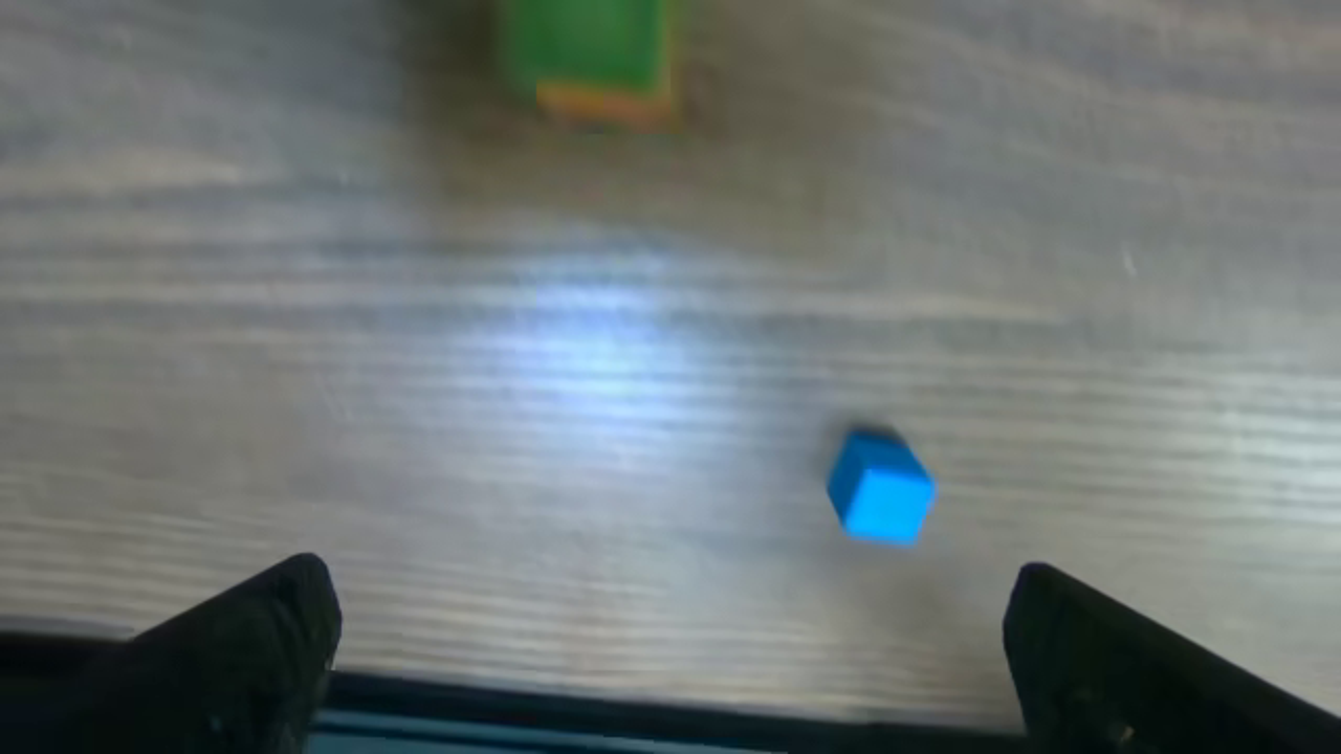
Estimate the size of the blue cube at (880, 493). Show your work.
Real size ≈ 4.0 cm
Opposite edges: (871, 538), (892, 435)
Size in the image = √((892 - 871)² + (538 - 435)²) = 105 px
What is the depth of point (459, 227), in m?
0.215
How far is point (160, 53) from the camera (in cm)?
19.2
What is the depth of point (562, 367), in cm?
23.6
